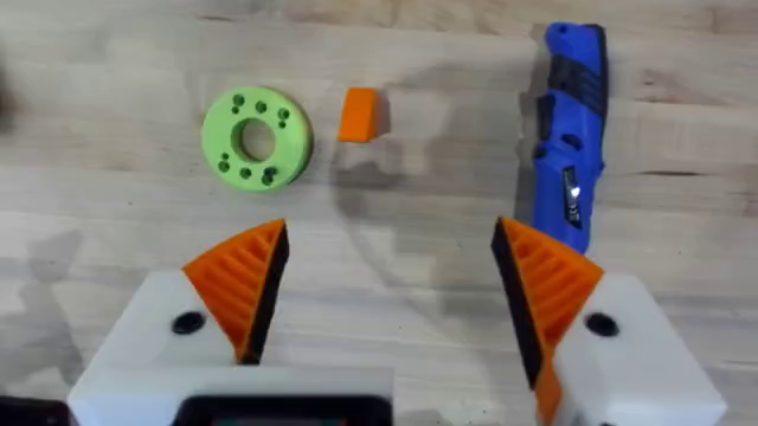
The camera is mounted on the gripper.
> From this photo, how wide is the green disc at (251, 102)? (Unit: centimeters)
My estimate is 9.0 centimeters.
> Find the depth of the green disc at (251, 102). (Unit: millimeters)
Roughly 355 millimeters from the viewpoint.
